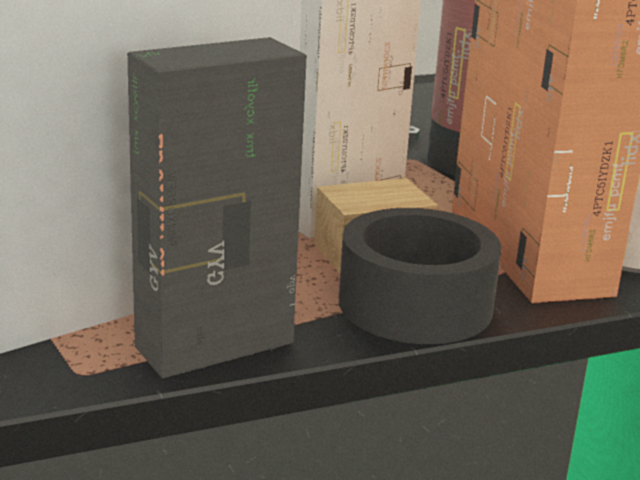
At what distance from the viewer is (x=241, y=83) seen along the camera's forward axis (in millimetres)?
562

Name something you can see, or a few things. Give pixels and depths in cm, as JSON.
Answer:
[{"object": "box", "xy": [214, 199], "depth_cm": 58.1}]

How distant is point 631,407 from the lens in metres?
1.39

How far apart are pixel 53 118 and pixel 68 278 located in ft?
0.33

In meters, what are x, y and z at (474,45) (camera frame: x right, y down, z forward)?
(0.114, -0.143, 0.789)

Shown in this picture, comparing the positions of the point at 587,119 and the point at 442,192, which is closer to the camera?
the point at 587,119

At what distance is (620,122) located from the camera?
0.67 meters

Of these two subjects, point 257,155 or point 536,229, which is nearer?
point 257,155

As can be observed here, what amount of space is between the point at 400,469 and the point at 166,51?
4.076 feet

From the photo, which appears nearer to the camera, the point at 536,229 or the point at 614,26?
the point at 614,26

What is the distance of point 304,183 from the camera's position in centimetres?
78.1

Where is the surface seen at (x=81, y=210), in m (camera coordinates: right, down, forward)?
(-0.139, -0.017, 0.625)

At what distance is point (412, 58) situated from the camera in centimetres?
78.5

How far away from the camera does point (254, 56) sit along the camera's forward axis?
1.860ft

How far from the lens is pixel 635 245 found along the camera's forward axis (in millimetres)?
755

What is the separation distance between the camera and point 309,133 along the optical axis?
2.500 feet

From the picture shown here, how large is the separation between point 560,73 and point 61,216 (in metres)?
0.31

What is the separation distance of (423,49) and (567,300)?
307.8 centimetres
